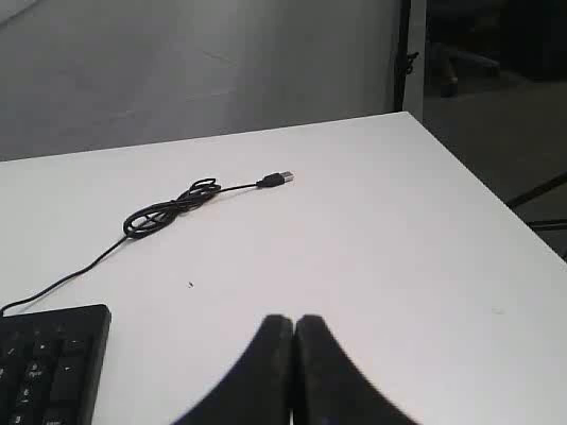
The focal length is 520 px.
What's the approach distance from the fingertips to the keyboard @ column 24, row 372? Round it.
7 in
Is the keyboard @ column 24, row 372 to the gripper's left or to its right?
left
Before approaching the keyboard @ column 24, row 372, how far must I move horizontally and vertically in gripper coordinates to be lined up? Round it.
6 in left, then 5 in down
